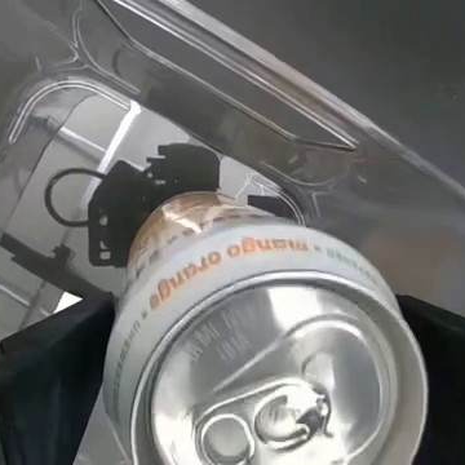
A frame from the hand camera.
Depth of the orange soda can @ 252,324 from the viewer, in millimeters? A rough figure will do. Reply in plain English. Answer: The distance from the camera to the orange soda can @ 252,324 is 73 mm.
